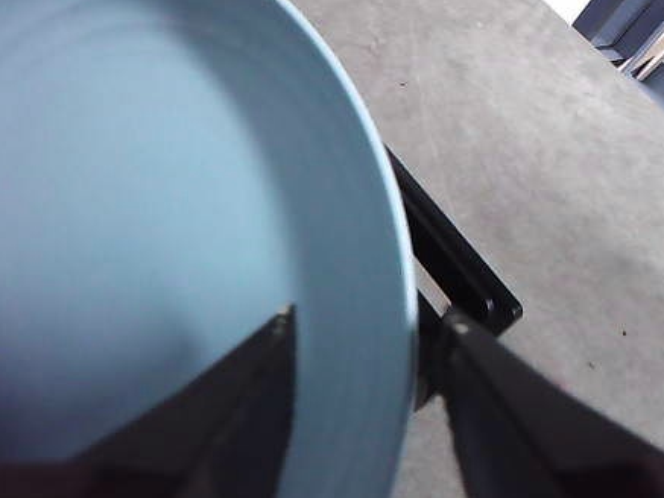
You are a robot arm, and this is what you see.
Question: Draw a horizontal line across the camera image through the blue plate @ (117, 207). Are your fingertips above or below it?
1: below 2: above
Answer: 1

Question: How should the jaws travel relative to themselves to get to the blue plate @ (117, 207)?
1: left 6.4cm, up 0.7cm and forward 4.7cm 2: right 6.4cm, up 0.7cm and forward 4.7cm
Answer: 1

